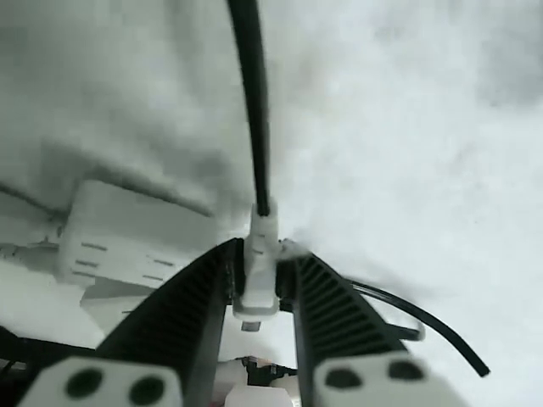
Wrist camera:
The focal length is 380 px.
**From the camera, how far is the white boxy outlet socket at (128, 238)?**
approx. 113 mm

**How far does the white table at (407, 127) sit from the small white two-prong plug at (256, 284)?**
approx. 65 mm

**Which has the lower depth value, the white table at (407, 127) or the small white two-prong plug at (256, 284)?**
the white table

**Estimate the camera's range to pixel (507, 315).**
approx. 184 mm

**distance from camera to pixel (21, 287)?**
approx. 181 mm

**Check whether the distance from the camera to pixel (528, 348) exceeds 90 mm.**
yes

